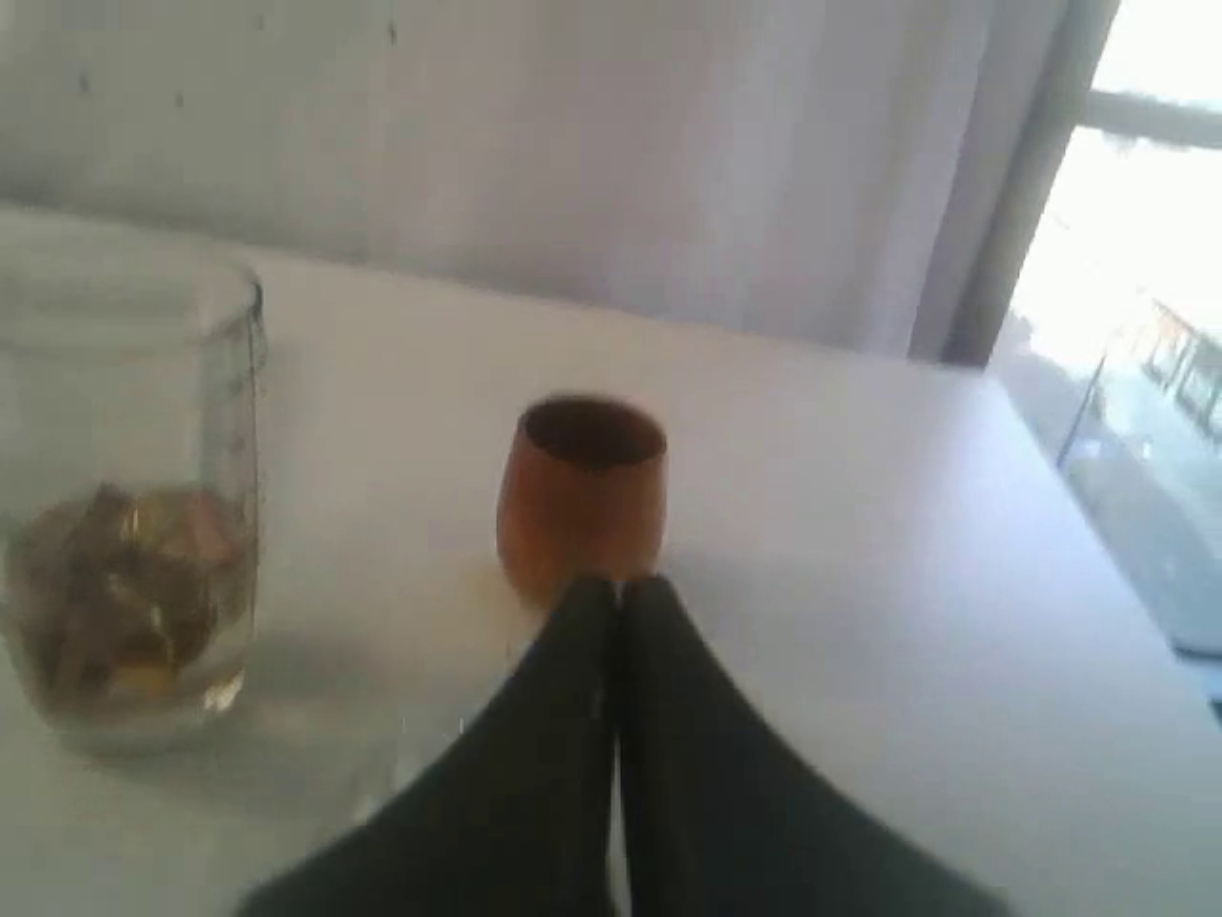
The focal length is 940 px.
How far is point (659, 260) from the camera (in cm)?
79.0
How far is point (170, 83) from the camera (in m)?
0.74
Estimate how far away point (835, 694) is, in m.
0.40
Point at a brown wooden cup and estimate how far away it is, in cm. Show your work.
Location: (583, 488)
Edge pixels: (501, 501), (665, 501)
Size in the image = 665 - 501 = 164 px
Physical size ~ 7.4 cm
Depth = focal length * physical size / size in the image = 940 * 7.4 / 164 = 42.4 cm
